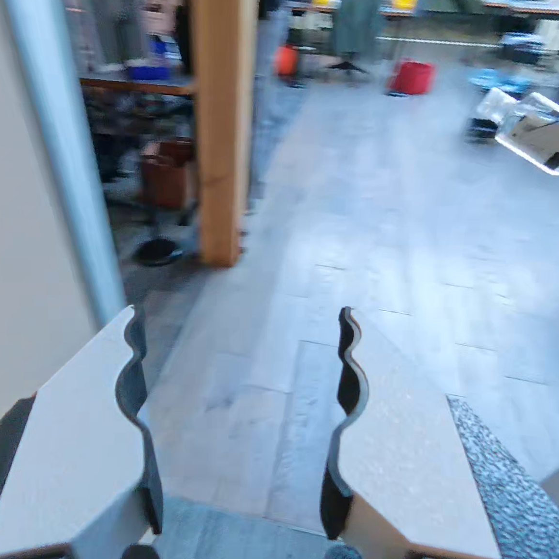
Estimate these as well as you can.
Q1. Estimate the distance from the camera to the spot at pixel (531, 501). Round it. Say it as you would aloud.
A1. Seven centimetres.

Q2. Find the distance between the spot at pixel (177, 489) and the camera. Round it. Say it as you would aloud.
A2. One hundred seven centimetres.

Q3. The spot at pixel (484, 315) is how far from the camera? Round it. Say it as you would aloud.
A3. One hundred ninety-two centimetres.

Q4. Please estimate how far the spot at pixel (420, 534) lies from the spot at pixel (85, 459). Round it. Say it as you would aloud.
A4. Six centimetres.

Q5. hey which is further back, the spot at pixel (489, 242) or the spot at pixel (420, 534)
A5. The spot at pixel (489, 242).

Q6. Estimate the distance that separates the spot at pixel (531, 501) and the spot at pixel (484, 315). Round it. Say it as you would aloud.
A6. Two hundred seven centimetres.

